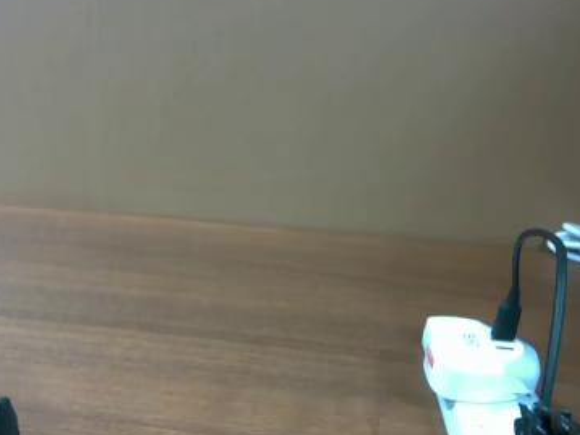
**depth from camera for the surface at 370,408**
0.367m

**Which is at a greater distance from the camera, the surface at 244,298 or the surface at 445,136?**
the surface at 445,136

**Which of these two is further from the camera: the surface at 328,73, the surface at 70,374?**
the surface at 328,73

